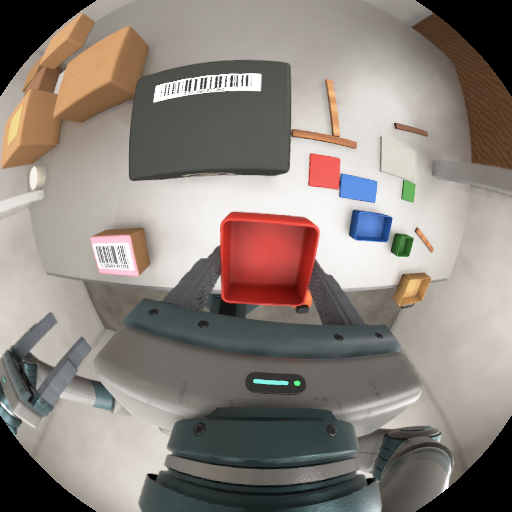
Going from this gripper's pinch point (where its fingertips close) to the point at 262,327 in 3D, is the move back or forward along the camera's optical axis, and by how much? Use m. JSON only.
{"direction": "back", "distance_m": 0.136}

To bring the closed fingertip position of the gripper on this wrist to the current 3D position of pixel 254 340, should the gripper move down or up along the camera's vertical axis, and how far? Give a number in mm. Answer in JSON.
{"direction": "down", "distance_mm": 27}

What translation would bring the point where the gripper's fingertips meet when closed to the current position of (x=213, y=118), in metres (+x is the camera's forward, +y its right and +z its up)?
(0.024, -0.081, 0.230)

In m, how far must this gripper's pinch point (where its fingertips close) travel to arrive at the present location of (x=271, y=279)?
0.026

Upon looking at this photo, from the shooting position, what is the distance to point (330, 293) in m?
0.128

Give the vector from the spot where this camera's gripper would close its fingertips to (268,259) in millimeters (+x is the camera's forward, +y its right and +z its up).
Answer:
(0, 3, 2)

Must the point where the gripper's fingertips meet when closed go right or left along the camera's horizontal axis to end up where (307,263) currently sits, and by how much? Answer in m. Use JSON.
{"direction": "right", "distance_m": 0.042}

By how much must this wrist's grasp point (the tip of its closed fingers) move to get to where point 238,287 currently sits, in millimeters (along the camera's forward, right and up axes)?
(4, -32, -31)

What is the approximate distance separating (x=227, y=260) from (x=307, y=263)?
0.280 ft

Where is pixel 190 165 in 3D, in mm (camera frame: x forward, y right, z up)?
(262, -108, 150)

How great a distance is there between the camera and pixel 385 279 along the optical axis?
0.543m

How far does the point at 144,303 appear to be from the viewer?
7.3 centimetres

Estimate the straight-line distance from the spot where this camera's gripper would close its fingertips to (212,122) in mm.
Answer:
239

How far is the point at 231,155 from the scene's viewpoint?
0.850 feet

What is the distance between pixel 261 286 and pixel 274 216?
0.088m

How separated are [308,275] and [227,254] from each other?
0.088 meters

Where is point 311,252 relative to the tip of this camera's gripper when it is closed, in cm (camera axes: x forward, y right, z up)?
(-3.7, 4.3, 0.9)

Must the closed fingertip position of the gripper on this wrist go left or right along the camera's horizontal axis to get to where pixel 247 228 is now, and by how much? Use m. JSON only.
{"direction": "left", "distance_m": 0.020}

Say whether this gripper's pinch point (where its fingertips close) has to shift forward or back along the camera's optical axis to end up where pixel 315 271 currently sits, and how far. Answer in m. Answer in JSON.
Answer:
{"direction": "back", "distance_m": 0.041}

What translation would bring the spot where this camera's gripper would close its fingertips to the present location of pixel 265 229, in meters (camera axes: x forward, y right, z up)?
(-0.014, -0.001, 0.034)
